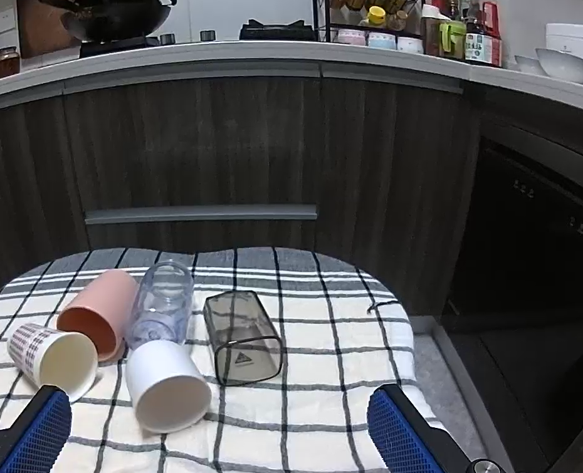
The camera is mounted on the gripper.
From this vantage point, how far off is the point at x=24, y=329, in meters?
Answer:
Approximately 0.317 m.
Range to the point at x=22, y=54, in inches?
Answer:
Close to 43.6 in.
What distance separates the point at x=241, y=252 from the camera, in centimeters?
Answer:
61.0 cm.
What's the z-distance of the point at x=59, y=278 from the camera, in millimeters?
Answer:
Approximately 511 mm.
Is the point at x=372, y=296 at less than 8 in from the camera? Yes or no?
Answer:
no
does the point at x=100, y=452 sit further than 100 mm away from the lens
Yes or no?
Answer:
yes
